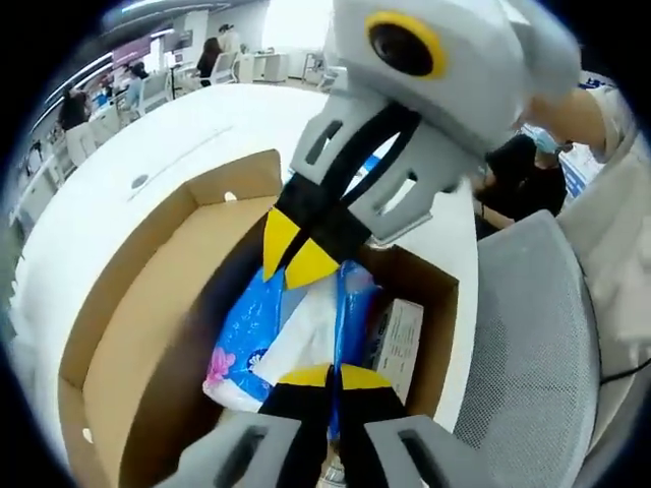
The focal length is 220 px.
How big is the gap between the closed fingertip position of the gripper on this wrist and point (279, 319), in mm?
36

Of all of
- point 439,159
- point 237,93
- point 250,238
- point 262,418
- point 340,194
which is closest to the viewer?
point 262,418

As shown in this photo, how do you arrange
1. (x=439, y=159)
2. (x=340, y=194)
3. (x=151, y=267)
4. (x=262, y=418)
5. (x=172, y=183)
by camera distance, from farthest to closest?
(x=172, y=183) → (x=151, y=267) → (x=340, y=194) → (x=439, y=159) → (x=262, y=418)

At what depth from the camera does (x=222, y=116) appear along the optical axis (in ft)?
1.328

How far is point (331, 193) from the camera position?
0.099 metres

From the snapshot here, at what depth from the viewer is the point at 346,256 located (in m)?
0.100

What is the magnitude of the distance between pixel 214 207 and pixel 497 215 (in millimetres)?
962

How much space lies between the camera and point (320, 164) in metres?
0.094

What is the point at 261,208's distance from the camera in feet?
0.484

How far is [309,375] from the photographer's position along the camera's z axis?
0.091 metres

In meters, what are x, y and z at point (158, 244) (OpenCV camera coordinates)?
(-0.202, -0.023, 0.181)

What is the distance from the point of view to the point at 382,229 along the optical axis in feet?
0.306

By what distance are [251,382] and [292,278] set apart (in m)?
0.068

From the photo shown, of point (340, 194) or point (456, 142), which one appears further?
point (340, 194)

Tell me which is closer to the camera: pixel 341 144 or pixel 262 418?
pixel 262 418

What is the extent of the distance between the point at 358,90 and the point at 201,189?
20.3 centimetres

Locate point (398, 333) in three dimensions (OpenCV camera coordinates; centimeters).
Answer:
(4.4, 4.9, 14.2)

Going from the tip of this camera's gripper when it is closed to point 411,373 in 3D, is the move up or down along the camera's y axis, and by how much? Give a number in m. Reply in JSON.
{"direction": "down", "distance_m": 0.024}

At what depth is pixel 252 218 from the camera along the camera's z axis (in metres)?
0.142

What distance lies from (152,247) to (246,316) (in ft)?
0.556

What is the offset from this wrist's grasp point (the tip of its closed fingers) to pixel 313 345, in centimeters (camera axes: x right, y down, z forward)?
(-1.0, -0.5, -1.0)

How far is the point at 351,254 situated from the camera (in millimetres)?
99

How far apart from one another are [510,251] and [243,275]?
37.6 cm

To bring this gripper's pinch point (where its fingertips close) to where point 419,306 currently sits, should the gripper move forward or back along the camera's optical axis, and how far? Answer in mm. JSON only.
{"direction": "forward", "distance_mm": 32}

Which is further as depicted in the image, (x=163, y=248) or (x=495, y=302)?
(x=495, y=302)

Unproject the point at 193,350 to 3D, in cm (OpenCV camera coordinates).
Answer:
(-9.0, 5.4, 10.6)

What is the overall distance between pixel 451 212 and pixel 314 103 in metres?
0.535
